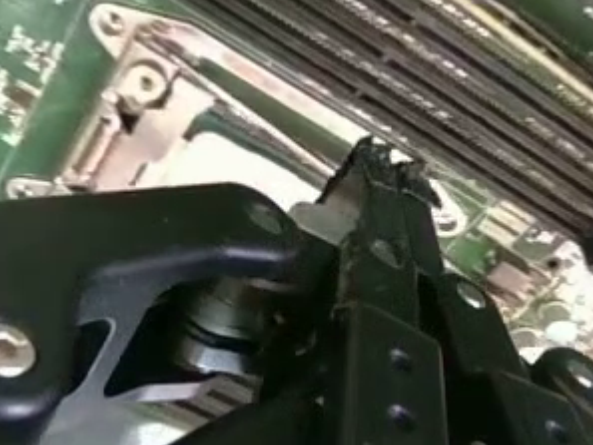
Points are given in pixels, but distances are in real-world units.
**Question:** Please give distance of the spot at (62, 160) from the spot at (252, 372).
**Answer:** Roughly 0.110 metres.

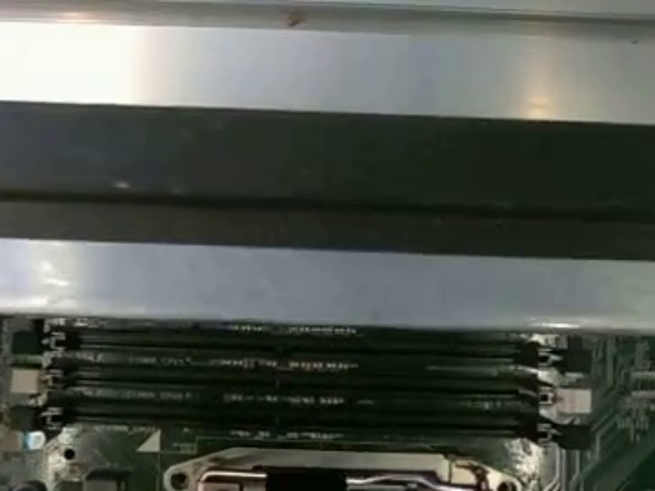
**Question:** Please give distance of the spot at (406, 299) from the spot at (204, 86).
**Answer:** Roughly 0.188 metres.

